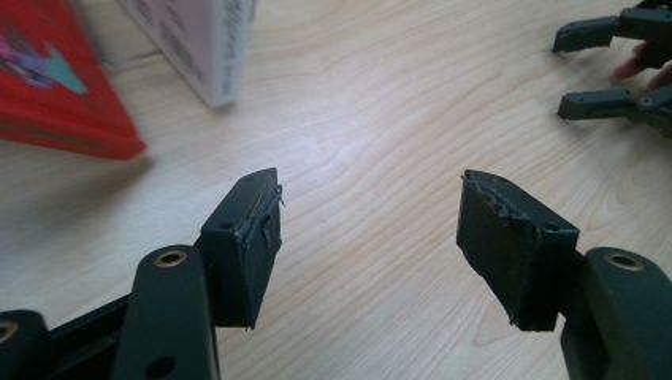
Operator: Compute the depth of the point at (314, 238) in camera coordinates. No need to be exact.
Robot: 7in or so.
Operator: Which is nearest the camera out of the white book at pixel (206, 46) and the point at (427, 233)?
Robot: The white book at pixel (206, 46) is closest.
Operator: Looking at this photo, what's the depth of the point at (195, 32)? No need to be exact.
Robot: 5in or so.
Operator: How much distance lies between the white book at pixel (206, 46) and the point at (427, 233), point to point? No need to be exact.
Robot: About 6in, straight-line.
